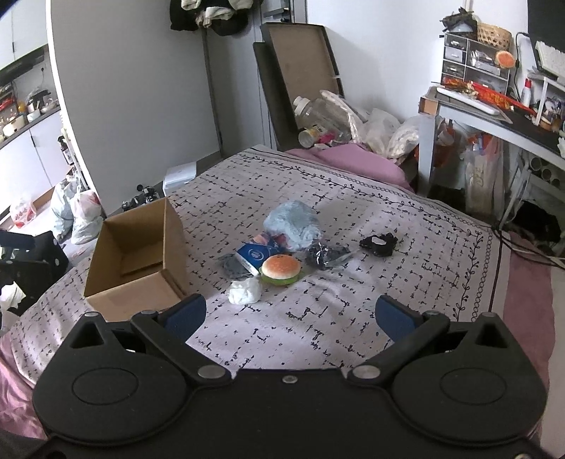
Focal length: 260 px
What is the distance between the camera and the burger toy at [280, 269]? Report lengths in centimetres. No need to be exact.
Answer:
40 cm
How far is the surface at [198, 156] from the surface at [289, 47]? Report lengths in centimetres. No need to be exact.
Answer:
112 cm
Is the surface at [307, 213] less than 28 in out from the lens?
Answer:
yes
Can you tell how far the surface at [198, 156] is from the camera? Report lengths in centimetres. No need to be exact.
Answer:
170 cm
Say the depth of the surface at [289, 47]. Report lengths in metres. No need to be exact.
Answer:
0.78 m
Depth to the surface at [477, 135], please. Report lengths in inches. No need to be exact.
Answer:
26 in
